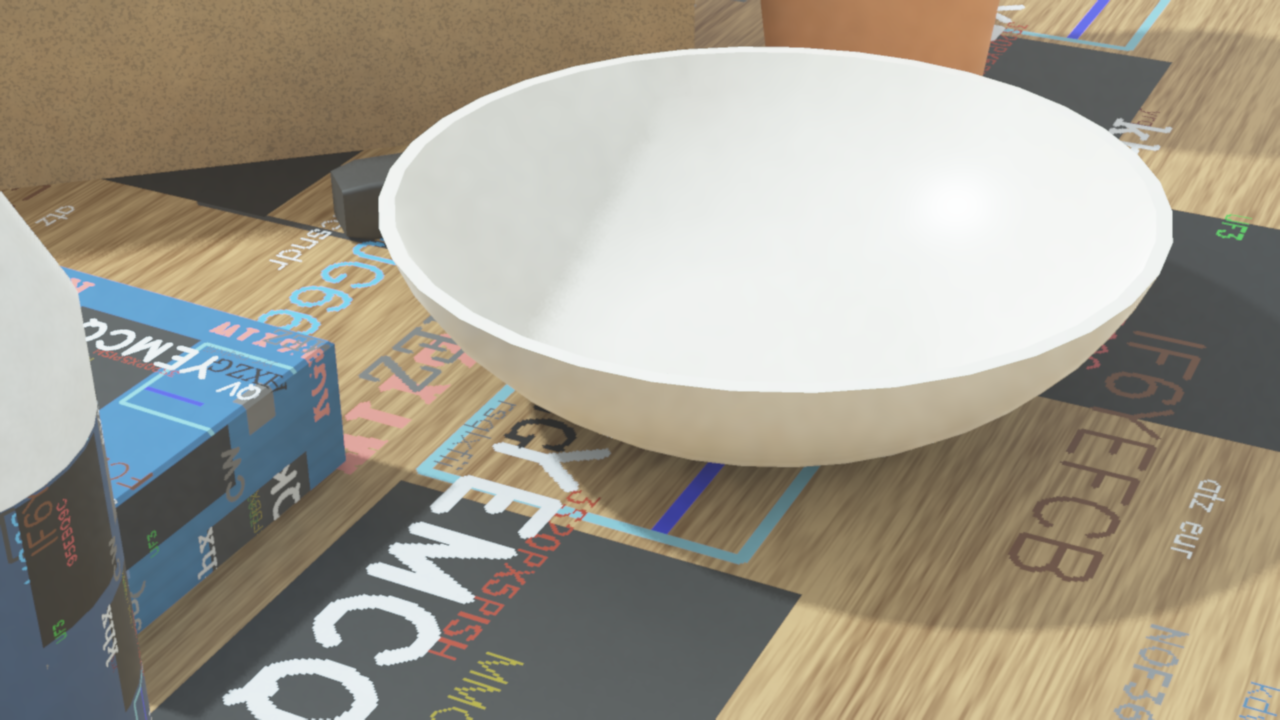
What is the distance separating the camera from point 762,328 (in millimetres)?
408

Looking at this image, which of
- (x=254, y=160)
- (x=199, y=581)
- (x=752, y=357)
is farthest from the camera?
(x=254, y=160)

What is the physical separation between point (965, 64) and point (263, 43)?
17.9cm

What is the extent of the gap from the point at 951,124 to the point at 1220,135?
10.4cm

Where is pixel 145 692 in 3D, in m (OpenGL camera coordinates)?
(-0.065, -0.044, -0.257)

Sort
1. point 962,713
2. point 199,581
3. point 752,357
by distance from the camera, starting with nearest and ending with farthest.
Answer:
point 962,713 < point 199,581 < point 752,357

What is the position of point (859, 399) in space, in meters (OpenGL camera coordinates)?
(0.036, -0.006, -0.320)

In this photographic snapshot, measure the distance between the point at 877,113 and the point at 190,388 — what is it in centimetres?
17.6

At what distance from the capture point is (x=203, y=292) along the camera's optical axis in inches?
16.99

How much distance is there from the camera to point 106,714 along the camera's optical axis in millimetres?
242

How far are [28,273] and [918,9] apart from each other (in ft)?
1.032

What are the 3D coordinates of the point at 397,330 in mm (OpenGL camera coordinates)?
(-52, 6, -416)

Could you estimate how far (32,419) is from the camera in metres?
0.217

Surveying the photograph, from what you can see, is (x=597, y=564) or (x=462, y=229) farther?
(x=462, y=229)

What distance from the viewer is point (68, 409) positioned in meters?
0.224

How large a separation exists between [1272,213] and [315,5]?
23.4cm

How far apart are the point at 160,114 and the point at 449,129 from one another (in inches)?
4.07

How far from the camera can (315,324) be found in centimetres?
41.9

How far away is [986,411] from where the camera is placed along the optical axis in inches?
13.30

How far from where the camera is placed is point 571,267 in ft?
1.383

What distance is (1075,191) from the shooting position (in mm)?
407

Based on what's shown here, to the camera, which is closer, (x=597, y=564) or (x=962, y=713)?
(x=962, y=713)
